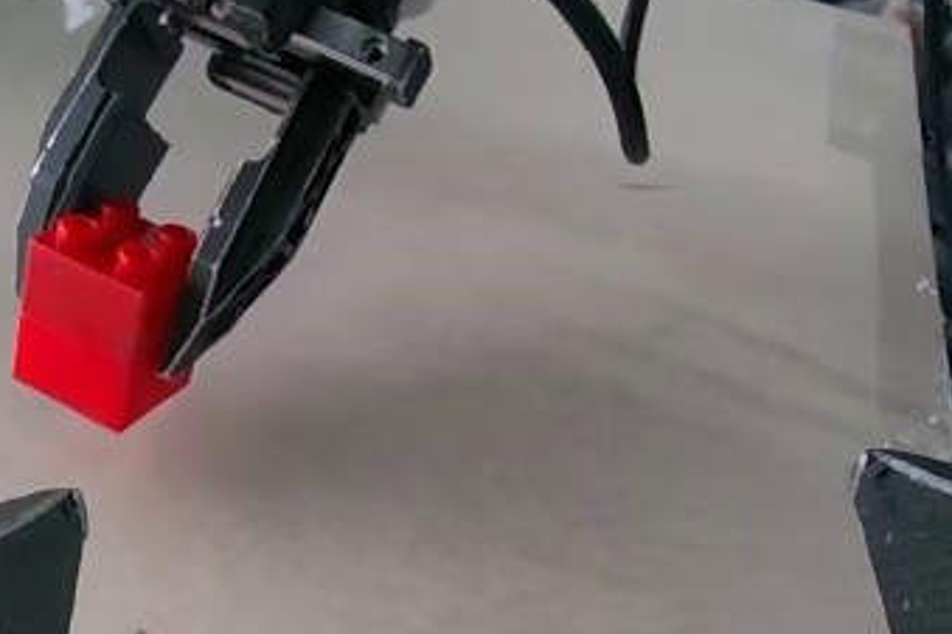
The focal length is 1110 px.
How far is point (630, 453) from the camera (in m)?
0.296
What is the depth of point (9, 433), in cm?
27.2
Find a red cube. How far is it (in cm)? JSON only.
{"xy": [108, 315], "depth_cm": 24.8}
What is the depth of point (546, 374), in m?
0.319
